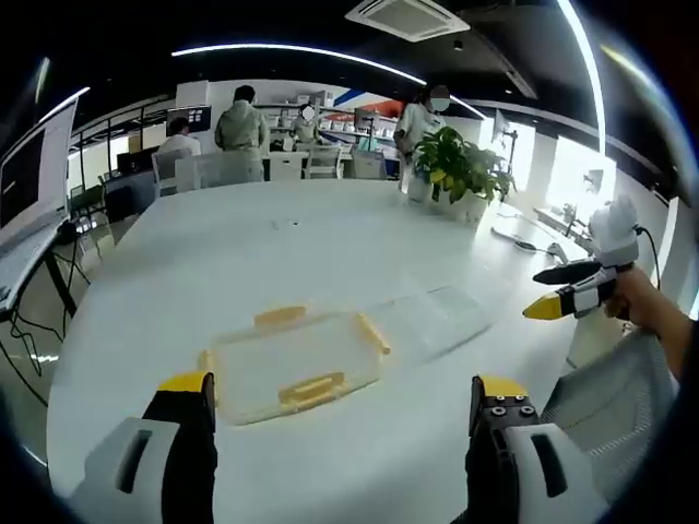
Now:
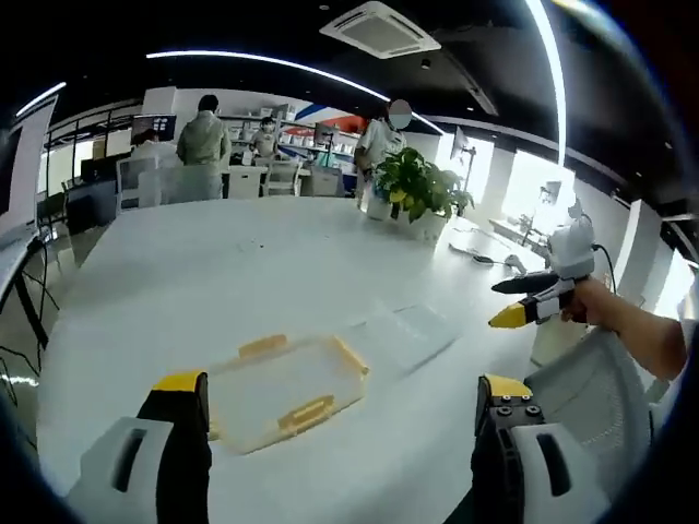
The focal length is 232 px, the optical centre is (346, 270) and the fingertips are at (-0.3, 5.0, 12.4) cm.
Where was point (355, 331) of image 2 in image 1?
[382, 309]
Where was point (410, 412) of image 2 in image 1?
[429, 399]
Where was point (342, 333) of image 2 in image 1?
[367, 310]
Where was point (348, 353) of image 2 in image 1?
[371, 331]
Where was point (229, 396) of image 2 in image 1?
[239, 367]
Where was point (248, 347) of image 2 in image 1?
[264, 316]
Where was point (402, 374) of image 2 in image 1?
[428, 357]
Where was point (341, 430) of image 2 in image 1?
[351, 411]
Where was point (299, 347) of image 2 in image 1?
[318, 321]
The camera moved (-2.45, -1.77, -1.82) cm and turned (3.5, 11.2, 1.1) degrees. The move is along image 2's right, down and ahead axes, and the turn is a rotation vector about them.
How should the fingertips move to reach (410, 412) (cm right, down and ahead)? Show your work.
In image 1: (429, 399)
Lens distortion: too large to triangulate
Depth ≈ 22.1 cm
Right of the camera ≈ 7.2 cm
Down from the camera ≈ 16.2 cm
Offset = (right, down, depth) − fingertips = (7.2, 16.2, 22.1) − (-0.3, 5.0, 12.4) = (7.5, 11.2, 9.7) cm
Between the fingers? no
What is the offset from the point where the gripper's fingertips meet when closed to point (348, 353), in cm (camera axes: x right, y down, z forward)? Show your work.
In image 1: (371, 331)
Lens distortion: small
Without the rotation = (371, 331) rotated by (-3.5, -11.2, -1.1) degrees = (327, 346)
Parallax in x = 327 − 348 = -21 px
Pixels from centre = 327 − 346 = -19 px
Depth = (focal length × move right − pixels from centre × move ahead) ÷ parallax = (232 × (-2.45) − (-19) × (-1.82)) ÷ (-21) = (-568.4 − 34.58) ÷ (-21) = -602.98 ÷ (-21) = 28.7 cm
Right of the camera ≈ 0.3 cm
Down from the camera ≈ 10.8 cm
Offset = (right, down, depth) − fingertips = (0.3, 10.8, 28.7) − (-0.3, 5.0, 12.4) = (0.6, 5.8, 16.3) cm
Between the fingers? no
